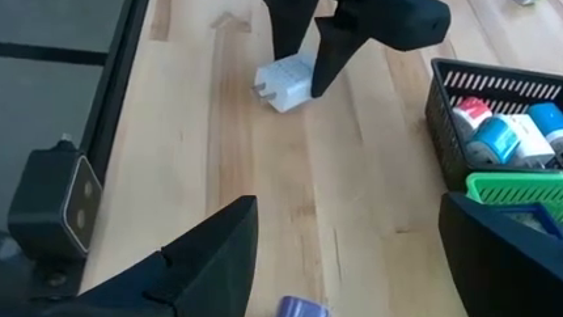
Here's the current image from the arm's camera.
What's the depth to point [373, 271] (inches)? No need to be exact.
Answer:
about 11 inches
What's the depth to point [276, 3] (inches)? No need to be exact.
Answer:
about 13 inches
What's the depth to point [261, 246] (inches)? No need to be exact.
Answer:
about 11 inches
What's the depth to point [554, 113] (inches)? No need to be exact.
Answer:
about 14 inches
What's the depth to point [348, 254] (inches)? No need to be exact.
Answer:
about 11 inches
